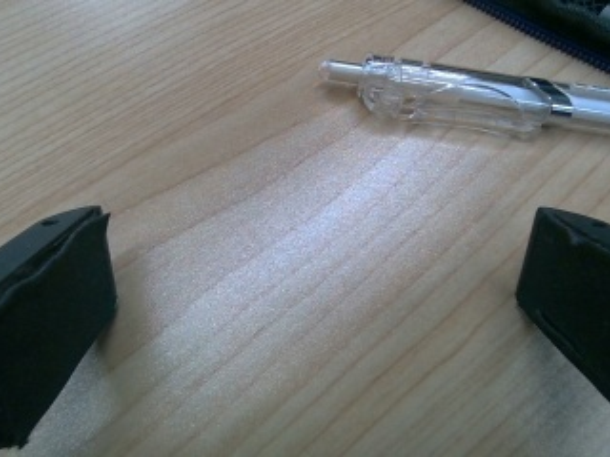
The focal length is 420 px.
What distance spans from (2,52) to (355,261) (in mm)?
122

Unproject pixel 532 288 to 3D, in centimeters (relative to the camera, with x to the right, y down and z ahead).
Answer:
(4.6, 1.2, 8.6)

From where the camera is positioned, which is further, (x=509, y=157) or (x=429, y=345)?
(x=509, y=157)

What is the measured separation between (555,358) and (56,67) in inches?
6.07

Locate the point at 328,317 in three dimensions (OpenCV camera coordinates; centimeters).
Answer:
(0.5, 2.0, 9.6)

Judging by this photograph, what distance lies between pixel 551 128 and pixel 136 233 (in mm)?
117

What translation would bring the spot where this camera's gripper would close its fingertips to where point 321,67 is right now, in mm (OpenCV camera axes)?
(-1, -48, 5)

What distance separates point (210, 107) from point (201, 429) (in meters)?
0.08

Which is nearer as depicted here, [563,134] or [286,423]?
[286,423]

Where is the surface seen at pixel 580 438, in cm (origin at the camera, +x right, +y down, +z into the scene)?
(5.8, 4.4, 8.9)

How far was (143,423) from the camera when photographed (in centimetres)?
8.5

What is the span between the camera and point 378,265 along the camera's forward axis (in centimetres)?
10.1

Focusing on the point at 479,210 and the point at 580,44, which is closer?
the point at 479,210

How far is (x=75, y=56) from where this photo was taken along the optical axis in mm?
122

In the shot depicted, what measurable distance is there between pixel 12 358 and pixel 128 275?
0.136 feet

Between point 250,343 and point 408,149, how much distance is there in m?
0.07

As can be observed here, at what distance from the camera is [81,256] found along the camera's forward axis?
73 millimetres

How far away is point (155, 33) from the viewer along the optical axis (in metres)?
0.13

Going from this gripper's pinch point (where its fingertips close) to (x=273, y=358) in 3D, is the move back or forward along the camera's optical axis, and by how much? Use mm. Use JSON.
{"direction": "back", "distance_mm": 20}

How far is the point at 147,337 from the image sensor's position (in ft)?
0.30

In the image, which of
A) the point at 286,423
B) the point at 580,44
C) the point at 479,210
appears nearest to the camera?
the point at 286,423

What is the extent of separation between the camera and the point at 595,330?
7.0cm

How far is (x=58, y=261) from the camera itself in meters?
0.07

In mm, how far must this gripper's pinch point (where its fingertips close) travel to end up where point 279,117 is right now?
36

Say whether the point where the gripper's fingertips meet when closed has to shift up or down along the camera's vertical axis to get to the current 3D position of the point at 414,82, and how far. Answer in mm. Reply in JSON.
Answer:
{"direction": "up", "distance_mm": 41}

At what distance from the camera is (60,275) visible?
0.07 meters

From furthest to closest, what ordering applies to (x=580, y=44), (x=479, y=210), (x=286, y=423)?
1. (x=580, y=44)
2. (x=479, y=210)
3. (x=286, y=423)
